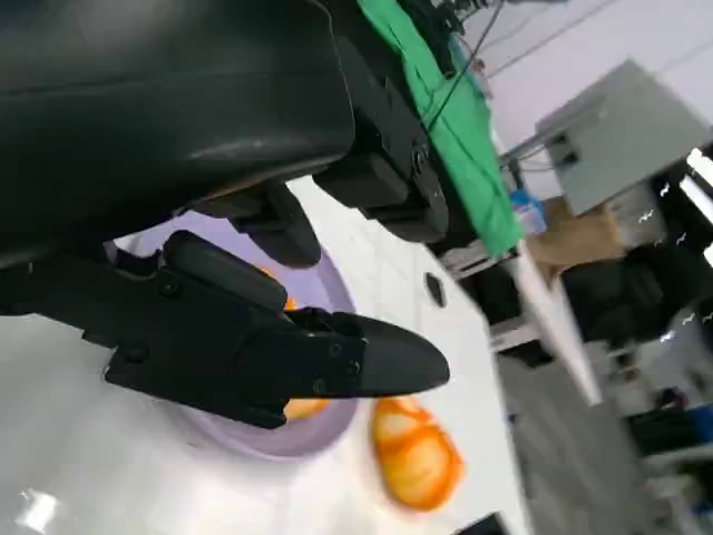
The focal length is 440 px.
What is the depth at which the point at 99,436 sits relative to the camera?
0.199m

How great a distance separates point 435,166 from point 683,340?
216.73 inches

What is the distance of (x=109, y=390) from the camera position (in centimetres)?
21.1

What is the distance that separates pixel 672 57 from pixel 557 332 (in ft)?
4.629

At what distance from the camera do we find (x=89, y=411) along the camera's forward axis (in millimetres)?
199

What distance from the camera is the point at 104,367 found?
0.213 meters

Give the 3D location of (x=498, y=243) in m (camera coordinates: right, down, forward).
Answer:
(0.275, -0.052, 0.888)

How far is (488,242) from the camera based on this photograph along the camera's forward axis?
88.9cm

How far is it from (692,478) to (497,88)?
463.0 cm

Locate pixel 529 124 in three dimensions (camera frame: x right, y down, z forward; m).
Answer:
(0.770, -0.670, 2.010)

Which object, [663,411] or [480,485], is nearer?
[480,485]

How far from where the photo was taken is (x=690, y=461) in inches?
175.98

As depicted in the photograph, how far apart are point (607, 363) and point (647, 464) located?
1141 mm

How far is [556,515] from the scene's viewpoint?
220.7cm

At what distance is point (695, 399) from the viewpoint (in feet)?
15.458

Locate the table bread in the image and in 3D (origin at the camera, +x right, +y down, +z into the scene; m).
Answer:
[414, 457], at (0.042, 0.149, 0.346)

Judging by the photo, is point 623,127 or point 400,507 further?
point 623,127

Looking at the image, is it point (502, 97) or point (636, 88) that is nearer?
point (636, 88)

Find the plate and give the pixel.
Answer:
(273, 440)
